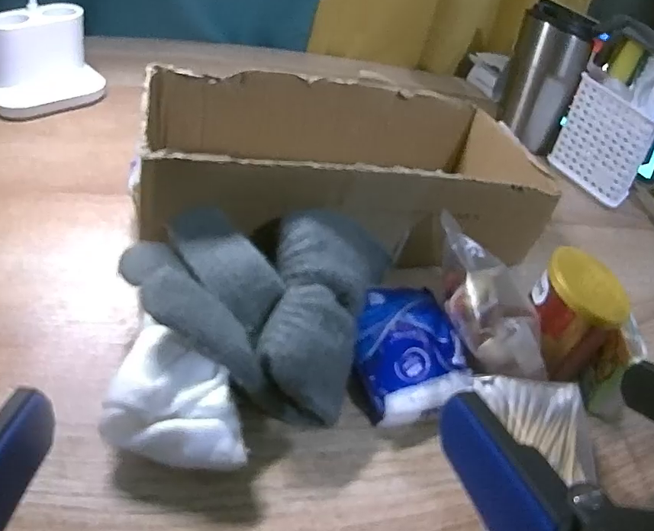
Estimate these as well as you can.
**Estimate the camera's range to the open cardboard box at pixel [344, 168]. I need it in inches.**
8.6 in

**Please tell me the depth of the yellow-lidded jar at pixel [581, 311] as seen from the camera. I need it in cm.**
21.4 cm

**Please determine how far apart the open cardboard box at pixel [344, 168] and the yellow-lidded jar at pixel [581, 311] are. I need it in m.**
0.140 m

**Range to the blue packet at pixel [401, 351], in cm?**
22.0 cm

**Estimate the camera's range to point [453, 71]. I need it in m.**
0.671 m

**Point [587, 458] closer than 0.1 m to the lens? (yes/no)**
no

